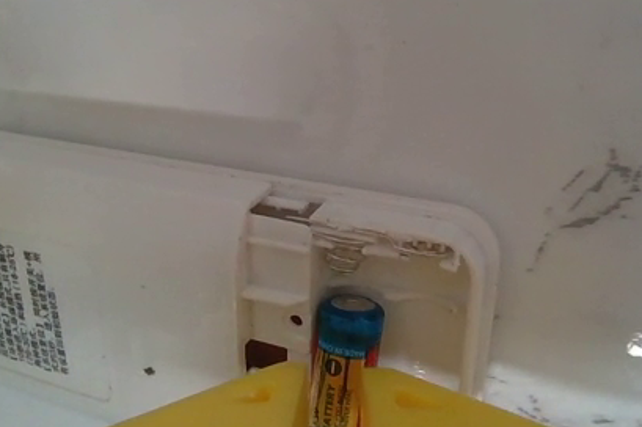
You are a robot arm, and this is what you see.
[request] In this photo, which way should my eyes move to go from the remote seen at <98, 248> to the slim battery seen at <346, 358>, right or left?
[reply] Right
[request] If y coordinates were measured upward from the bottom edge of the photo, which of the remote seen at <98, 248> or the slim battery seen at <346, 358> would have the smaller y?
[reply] The slim battery
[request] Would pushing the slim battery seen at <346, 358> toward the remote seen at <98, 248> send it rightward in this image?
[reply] No
